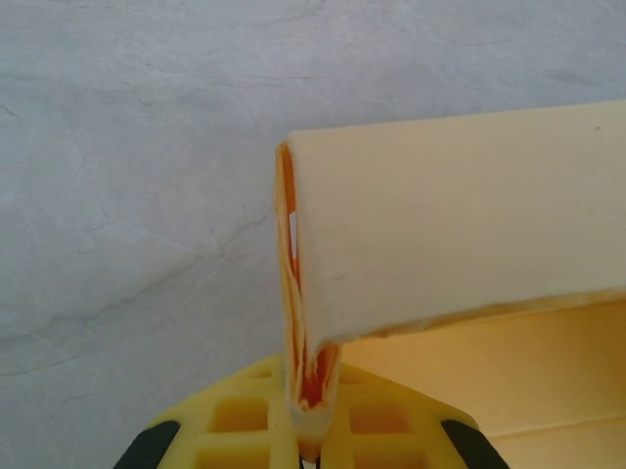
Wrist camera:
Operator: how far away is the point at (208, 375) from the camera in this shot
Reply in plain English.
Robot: The point at (208, 375) sits 15.0 centimeters from the camera.
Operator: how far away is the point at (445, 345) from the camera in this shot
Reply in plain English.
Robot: The point at (445, 345) sits 15.3 centimeters from the camera.
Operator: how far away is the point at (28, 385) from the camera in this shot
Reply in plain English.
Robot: The point at (28, 385) sits 14.2 centimeters from the camera.
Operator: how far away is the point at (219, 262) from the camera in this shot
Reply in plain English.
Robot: The point at (219, 262) sits 17.1 centimeters from the camera.
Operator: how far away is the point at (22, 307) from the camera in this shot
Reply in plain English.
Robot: The point at (22, 307) sits 15.3 centimeters from the camera.
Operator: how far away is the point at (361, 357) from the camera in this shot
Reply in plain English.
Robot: The point at (361, 357) sits 15.0 centimeters from the camera.
